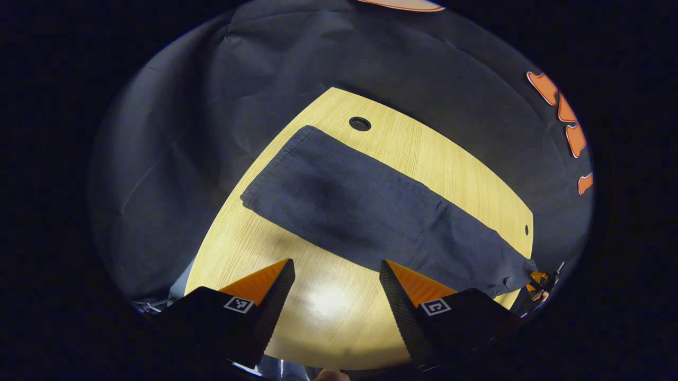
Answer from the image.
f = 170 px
Input: In terms of distance from the camera, does point (x=310, y=171) exceed the light wood table located at (x=455, y=163)? Format: JSON
Output: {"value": false}
Input: Distance from the light wood table located at (x=455, y=163) to point (x=377, y=227) in cm? Format: JSON
Output: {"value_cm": 32.8}
Input: How far off is point (x=327, y=277) from whoever took this picture in cm? Format: JSON
Output: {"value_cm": 22.3}
Input: Distance, point (x=282, y=203) to point (x=280, y=141) in cm? Format: JSON
Output: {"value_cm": 15.0}
Input: From the camera, how far is point (x=282, y=203) in cm? Format: JSON
Output: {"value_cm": 25.5}
